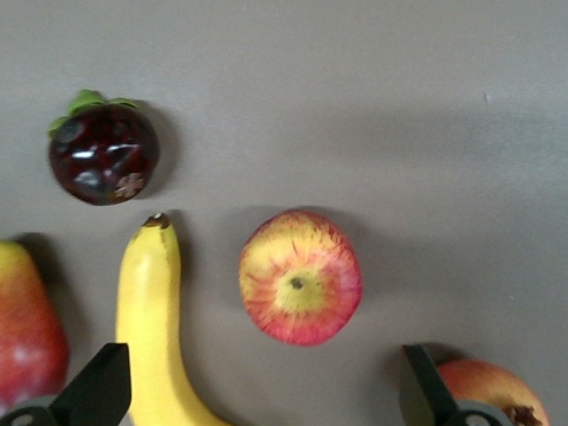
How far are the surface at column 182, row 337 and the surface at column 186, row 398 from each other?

1.5 inches

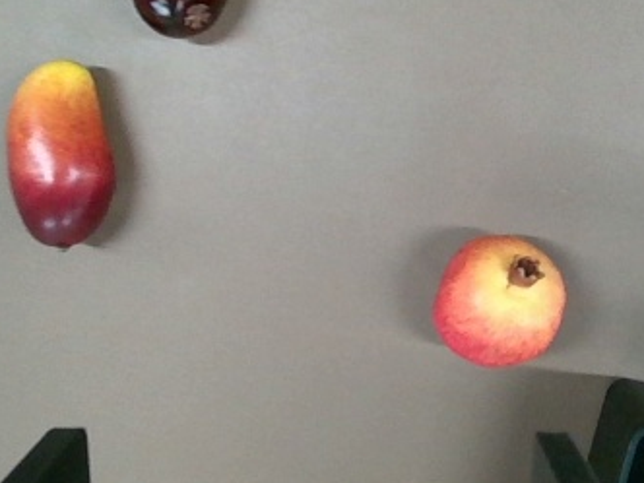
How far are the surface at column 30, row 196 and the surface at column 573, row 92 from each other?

13.8 inches

